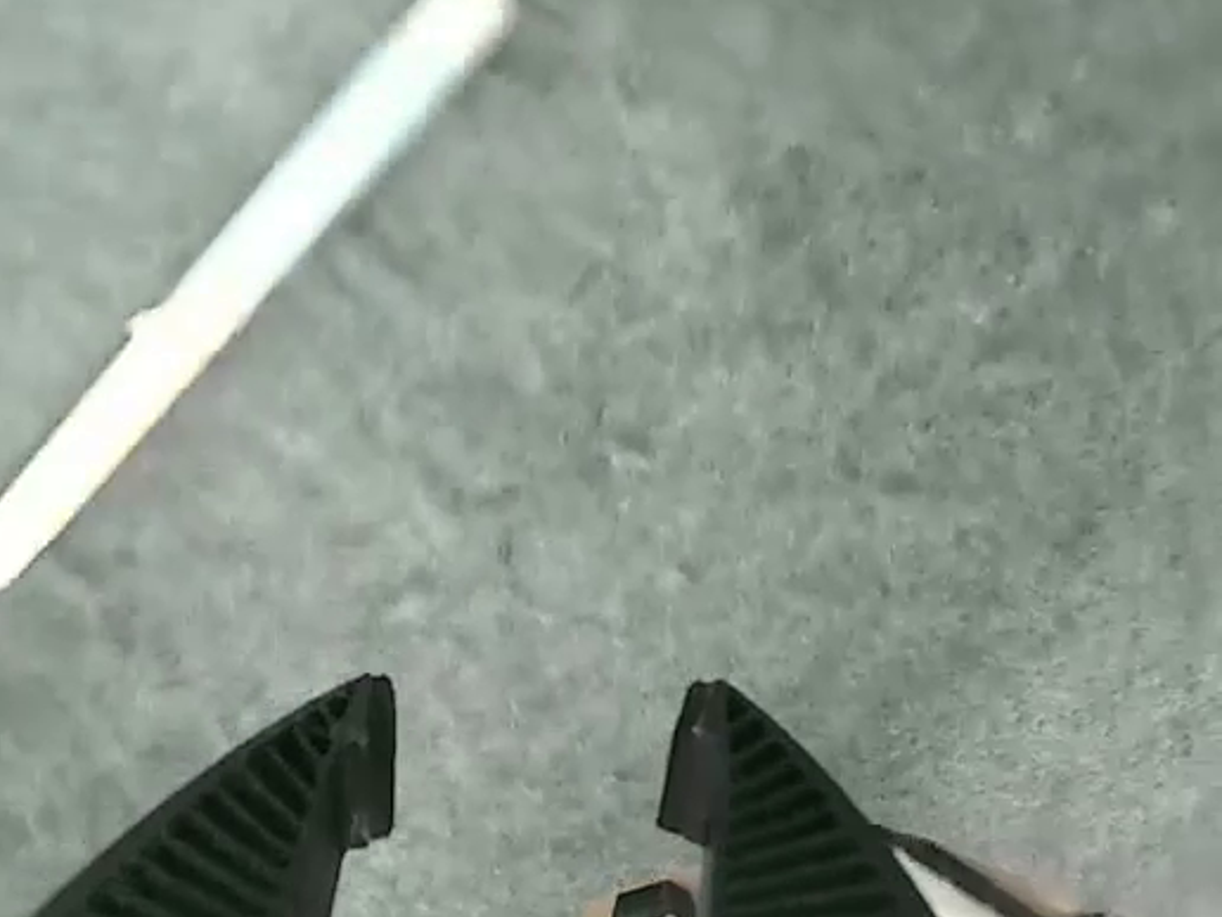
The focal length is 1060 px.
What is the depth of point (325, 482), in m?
0.210
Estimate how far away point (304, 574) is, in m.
0.219
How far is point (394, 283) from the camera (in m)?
0.194
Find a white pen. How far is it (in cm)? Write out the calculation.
Pixel: (240, 271)
Edge pixels: (201, 255), (258, 305)
Size in the image = √((258 − 201)² + (305 − 255)²) = 76 px
Physical size ≈ 1.3 cm
Distance = focal length × physical size / size in the image = 1060 × 1.3 / 76 = 18.1 cm
